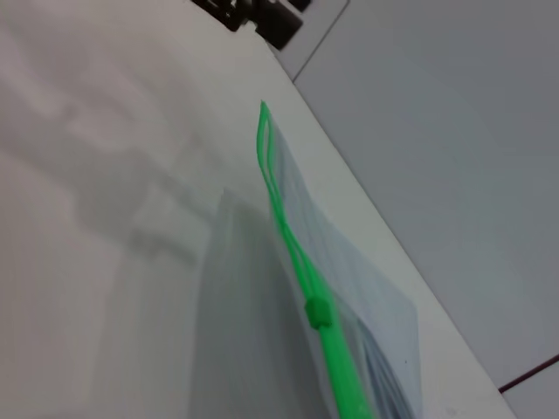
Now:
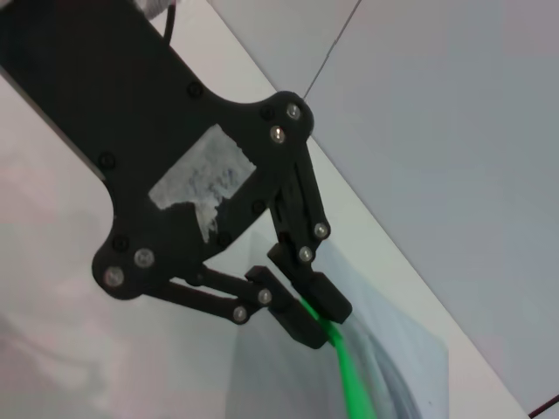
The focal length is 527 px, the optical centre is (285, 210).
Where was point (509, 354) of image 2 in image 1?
[487, 331]
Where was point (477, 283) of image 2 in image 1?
[462, 260]
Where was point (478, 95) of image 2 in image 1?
[483, 73]
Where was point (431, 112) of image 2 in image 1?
[434, 87]
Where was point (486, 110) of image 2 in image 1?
[489, 88]
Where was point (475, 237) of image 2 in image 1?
[465, 215]
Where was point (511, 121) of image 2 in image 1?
[513, 101]
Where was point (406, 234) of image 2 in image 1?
[396, 208]
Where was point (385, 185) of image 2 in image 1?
[379, 158]
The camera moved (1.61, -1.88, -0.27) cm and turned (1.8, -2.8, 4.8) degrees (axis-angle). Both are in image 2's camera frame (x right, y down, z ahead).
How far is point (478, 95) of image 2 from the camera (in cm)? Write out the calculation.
In image 1: (483, 73)
Lens distortion: small
Corrected for the turn = (483, 73) rotated by (-1.8, 2.8, -4.8) degrees = (499, 71)
Shift in y = 71 - 95 = -24 px
Pixels from centre = 71 - 210 = -139 px
Depth = (focal length · move down - pixels from centre · move ahead) / shift = (527 · (-1.88) - (-139) · (-0.27)) / (-24) = (-990.76 - 37.53) / (-24) = -1028.29 / (-24) = 42.8 cm
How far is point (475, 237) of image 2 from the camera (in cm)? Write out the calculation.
In image 1: (465, 215)
Lens distortion: small
Corrected for the turn = (465, 215) rotated by (-1.8, 2.8, -4.8) degrees = (495, 215)
Shift in y = 215 - 237 = -22 px
Pixels from centre = 215 - 210 = 5 px
Depth = (focal length · move down - pixels from centre · move ahead) / shift = (527 · (-1.88) - 5 · (-0.27)) / (-22) = (-990.76 - (-1.35)) / (-22) = -989.41 / (-22) = 45.0 cm
